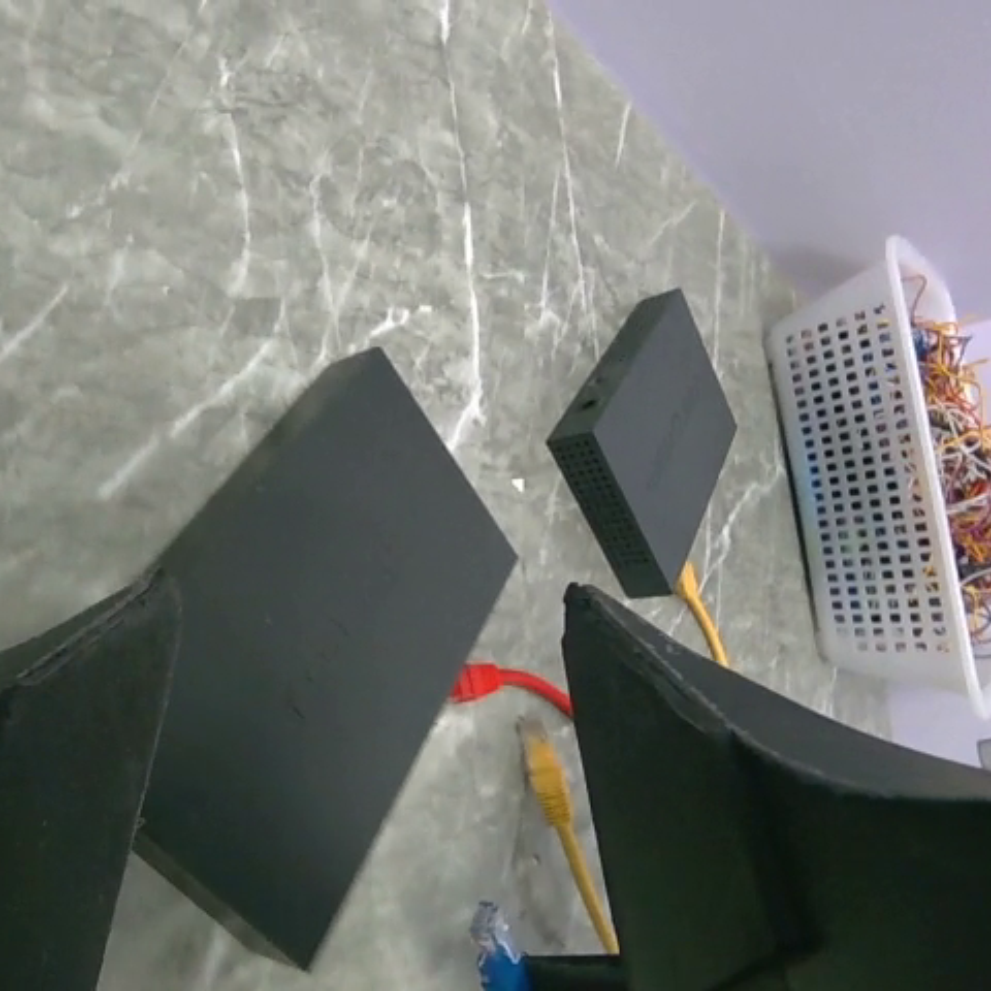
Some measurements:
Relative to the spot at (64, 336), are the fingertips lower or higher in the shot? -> lower
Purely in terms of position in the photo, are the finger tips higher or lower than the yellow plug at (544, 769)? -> higher
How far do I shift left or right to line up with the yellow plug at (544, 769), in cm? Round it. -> 6 right
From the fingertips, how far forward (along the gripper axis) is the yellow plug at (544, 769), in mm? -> 43
